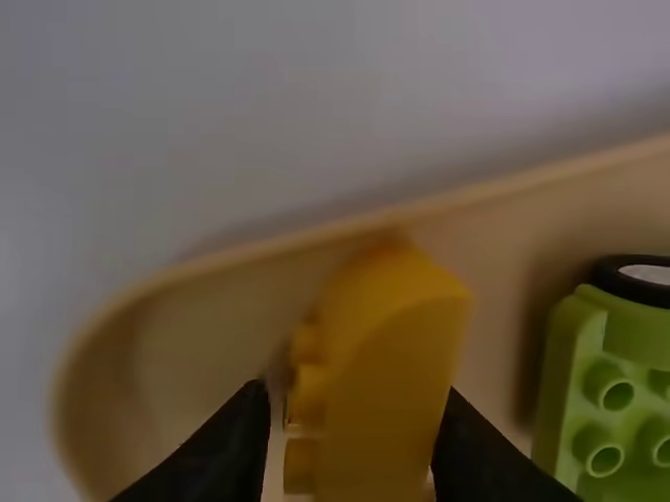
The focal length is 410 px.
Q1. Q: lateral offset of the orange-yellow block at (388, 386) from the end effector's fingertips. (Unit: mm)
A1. 7 millimetres right

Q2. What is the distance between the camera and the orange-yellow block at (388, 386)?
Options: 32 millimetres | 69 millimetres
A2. 69 millimetres

